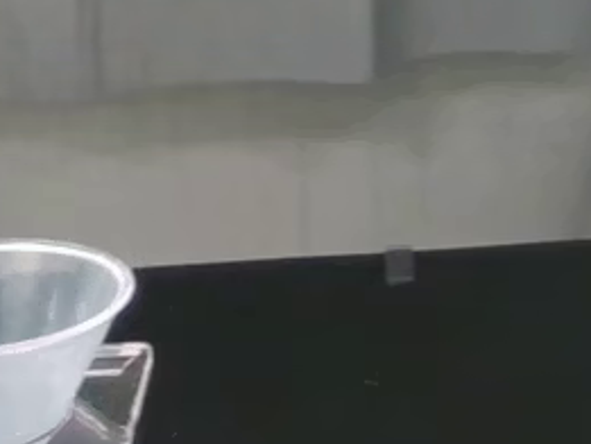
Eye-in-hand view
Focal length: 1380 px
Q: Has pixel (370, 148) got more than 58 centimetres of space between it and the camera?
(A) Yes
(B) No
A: (A)
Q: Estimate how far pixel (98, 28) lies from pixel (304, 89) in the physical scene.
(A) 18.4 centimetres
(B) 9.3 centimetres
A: (A)
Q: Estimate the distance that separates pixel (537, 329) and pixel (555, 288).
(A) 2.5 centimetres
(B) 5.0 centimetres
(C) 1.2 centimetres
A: (B)
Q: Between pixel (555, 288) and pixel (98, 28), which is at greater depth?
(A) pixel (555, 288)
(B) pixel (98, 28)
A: (B)
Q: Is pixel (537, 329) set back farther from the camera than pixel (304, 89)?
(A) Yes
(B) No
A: (B)
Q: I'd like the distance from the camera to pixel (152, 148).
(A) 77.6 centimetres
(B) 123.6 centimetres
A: (B)
